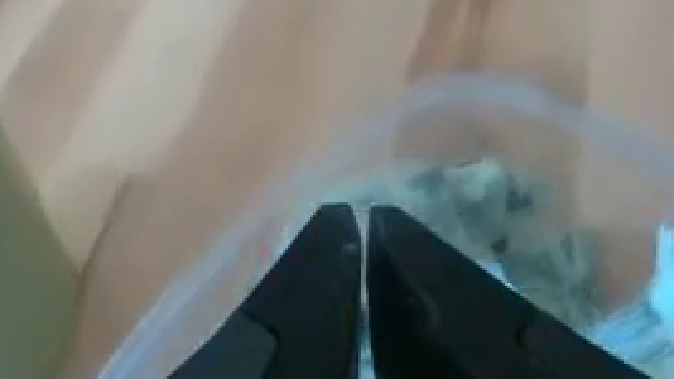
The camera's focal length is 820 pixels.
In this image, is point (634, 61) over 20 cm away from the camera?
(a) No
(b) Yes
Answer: (b) Yes
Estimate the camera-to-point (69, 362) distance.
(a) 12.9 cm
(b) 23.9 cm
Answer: (b) 23.9 cm
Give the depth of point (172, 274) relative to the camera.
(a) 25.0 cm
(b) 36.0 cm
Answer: (a) 25.0 cm
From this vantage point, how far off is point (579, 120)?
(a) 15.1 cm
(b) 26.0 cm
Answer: (b) 26.0 cm
